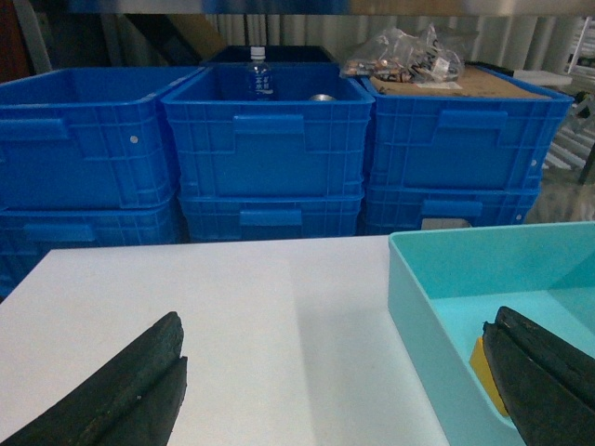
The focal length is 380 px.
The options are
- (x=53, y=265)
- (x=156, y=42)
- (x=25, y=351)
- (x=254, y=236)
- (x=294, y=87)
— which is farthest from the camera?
(x=156, y=42)

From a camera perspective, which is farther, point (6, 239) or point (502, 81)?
point (502, 81)

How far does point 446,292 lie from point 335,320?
146 millimetres

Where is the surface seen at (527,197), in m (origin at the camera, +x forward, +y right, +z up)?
(0.672, 0.397, 0.065)

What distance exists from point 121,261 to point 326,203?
0.331 m

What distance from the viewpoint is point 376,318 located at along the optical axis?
0.452 m

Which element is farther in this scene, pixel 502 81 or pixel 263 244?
pixel 502 81

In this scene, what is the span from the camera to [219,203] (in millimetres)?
625

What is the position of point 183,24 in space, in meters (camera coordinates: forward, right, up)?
(1.318, -0.434, 0.741)

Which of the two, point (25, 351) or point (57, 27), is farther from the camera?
point (57, 27)

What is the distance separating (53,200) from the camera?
570 millimetres

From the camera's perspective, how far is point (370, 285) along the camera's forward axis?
1.663 ft

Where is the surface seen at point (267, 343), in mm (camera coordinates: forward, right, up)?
(420, -44, -123)

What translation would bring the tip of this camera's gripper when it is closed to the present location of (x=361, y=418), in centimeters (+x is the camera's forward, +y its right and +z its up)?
(24.1, 4.1, -14.6)

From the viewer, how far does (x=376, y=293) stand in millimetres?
493

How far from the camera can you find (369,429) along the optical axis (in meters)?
0.332

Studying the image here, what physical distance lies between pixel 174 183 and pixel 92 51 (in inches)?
28.44

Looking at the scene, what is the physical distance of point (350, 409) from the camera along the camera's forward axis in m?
0.349

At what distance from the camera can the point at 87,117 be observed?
0.504 meters

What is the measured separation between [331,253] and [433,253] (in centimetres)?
17.7

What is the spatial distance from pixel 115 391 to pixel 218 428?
0.986ft

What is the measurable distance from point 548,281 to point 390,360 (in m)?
0.250

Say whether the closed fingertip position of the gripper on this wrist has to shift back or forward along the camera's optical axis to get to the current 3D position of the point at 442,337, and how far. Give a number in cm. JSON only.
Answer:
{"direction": "forward", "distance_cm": 20.0}

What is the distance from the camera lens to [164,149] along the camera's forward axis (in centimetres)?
57.7

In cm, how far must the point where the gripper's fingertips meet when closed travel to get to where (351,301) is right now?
38.7

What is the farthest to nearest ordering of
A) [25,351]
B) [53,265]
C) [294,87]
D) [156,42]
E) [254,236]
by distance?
[156,42]
[294,87]
[254,236]
[53,265]
[25,351]

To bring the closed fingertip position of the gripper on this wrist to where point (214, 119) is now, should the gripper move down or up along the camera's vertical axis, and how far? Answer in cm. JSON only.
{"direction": "up", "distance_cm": 19.1}
